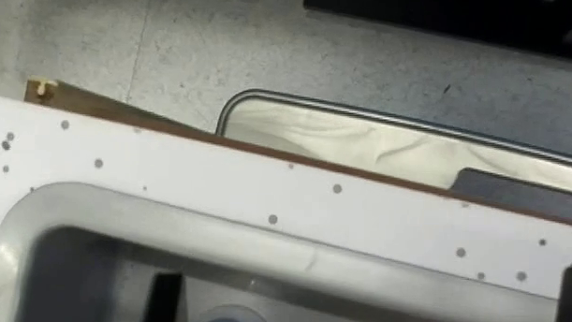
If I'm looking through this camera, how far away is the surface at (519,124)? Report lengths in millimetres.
It's 755mm away.

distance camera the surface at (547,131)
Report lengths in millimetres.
Maybe 750mm.

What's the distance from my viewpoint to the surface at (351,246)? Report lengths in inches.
Roughly 8.5in.

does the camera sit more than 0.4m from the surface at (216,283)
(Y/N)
N.

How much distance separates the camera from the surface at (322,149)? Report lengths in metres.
Somewhere near 0.340m.

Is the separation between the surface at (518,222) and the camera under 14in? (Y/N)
Y.

